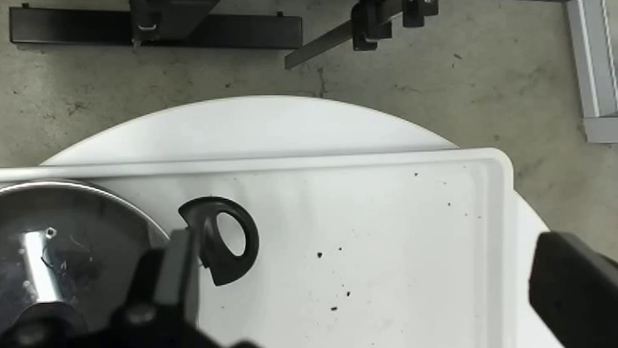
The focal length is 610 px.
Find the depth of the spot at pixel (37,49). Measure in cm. 139.9 cm
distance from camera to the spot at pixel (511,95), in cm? 173.7 cm
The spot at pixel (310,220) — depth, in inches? 26.8 in
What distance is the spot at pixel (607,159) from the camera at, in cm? 182.2 cm
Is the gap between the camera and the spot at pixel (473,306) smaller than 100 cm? yes
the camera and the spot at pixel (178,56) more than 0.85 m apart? yes
